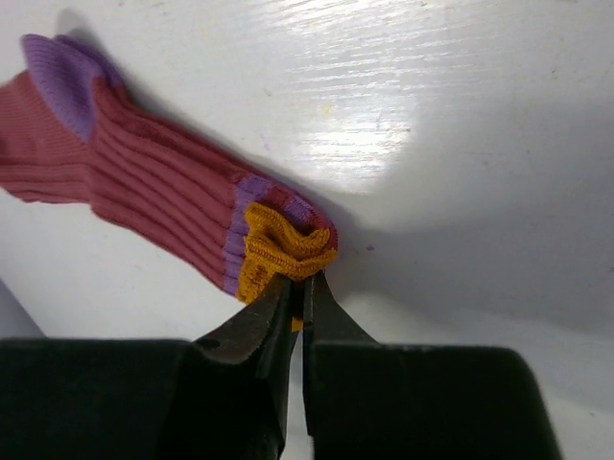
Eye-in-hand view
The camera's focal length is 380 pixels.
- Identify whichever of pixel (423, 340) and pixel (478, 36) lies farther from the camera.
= pixel (423, 340)
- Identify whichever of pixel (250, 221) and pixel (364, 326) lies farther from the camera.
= pixel (364, 326)
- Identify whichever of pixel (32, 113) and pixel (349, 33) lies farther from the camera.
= pixel (32, 113)
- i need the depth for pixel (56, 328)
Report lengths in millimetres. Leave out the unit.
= 526
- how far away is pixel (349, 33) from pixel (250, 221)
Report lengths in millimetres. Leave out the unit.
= 74
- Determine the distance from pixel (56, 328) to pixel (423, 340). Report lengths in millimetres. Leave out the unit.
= 563
